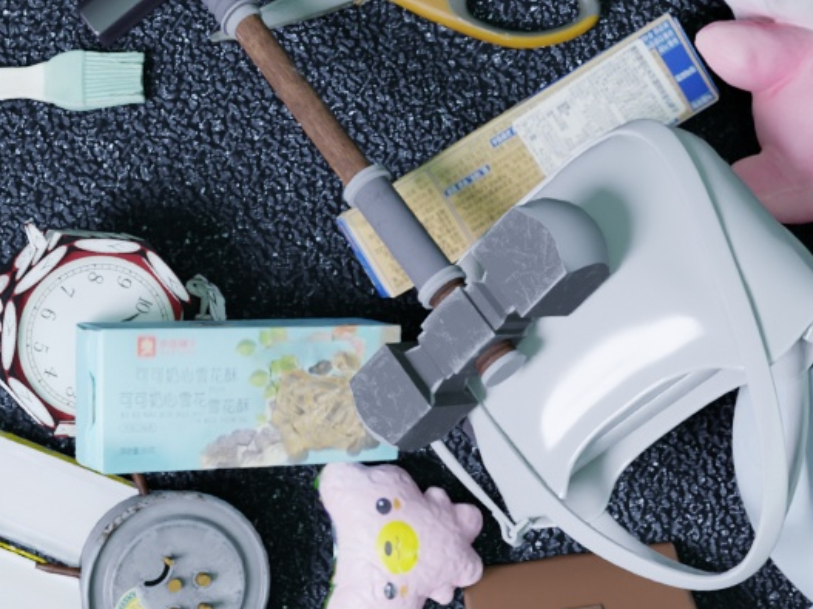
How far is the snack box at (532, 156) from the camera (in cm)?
77.5
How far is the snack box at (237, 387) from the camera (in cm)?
75.1
